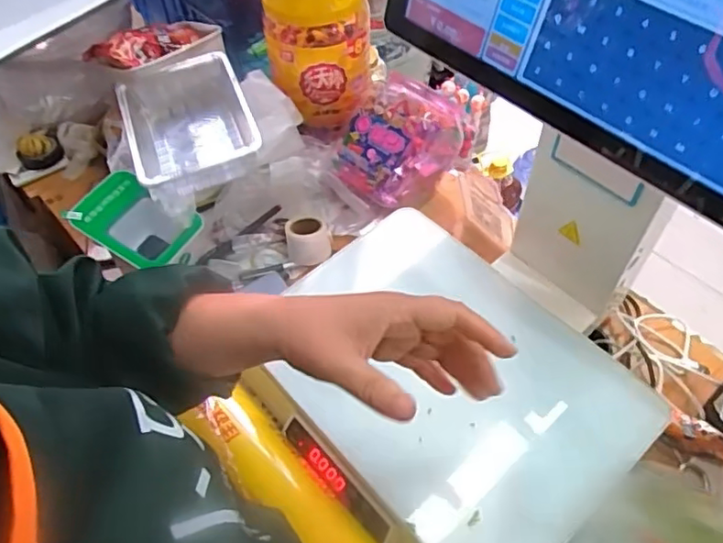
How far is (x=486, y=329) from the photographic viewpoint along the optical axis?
377 mm

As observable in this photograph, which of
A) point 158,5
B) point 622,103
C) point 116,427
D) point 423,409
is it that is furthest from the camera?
point 158,5

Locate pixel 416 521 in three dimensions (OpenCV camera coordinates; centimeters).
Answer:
(4.8, 21.8, 51.3)

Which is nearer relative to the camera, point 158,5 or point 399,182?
point 399,182

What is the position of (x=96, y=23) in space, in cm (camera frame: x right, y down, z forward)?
(-38.9, -36.4, 86.3)

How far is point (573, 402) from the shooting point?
555mm

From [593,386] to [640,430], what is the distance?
0.181 feet

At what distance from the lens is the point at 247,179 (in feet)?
2.563

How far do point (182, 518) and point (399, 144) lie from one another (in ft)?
1.825

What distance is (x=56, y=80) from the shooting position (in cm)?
87.1

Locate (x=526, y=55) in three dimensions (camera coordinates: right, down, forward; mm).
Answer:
(119, -156, 424)

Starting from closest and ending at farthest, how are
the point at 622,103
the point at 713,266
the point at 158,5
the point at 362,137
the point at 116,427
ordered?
the point at 116,427, the point at 622,103, the point at 362,137, the point at 158,5, the point at 713,266

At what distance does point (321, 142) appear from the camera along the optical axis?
859mm

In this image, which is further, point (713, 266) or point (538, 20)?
point (713, 266)

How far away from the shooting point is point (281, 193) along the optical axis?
0.803 meters

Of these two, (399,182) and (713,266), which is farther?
(713,266)

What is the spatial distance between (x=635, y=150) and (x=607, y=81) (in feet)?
0.164

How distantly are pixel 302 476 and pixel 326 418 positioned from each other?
57 mm

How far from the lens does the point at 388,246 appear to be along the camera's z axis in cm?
68.5

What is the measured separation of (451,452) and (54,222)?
0.701 metres

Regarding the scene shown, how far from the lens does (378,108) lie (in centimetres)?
76.7

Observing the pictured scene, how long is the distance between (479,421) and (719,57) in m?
0.353

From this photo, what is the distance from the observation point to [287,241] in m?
0.758
